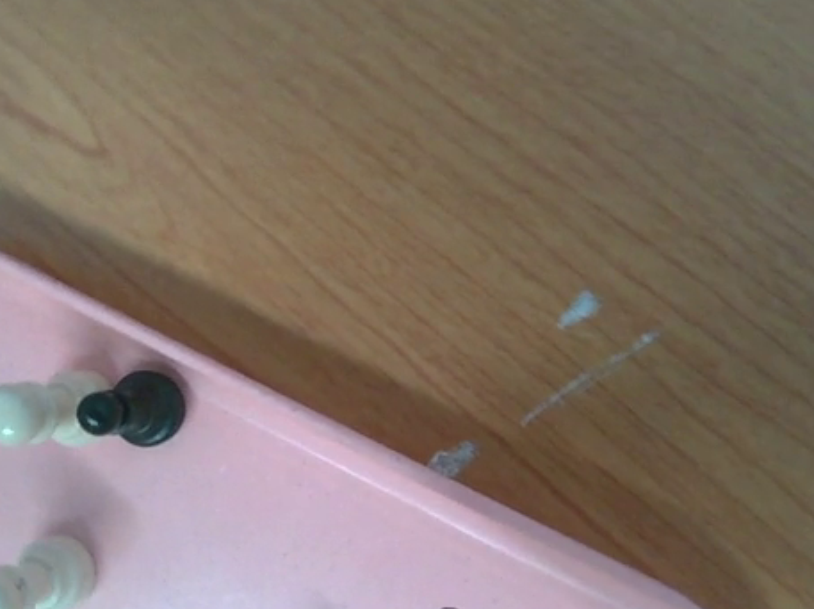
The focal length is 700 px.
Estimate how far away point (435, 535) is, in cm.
13.7
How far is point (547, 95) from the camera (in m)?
0.130
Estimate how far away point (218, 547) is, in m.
0.146
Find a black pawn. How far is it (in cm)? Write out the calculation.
Location: (141, 410)
Opposite edges: (118, 384), (149, 446)
Span in the image = sqrt((149 - 118)**2 + (446 - 384)**2) = 69 px
True span ~ 1.4 cm
Depth = focal length * true span / span in the image = 700 * 1.4 / 69 = 14.2 cm
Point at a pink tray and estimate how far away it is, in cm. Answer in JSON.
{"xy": [269, 510], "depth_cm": 14.3}
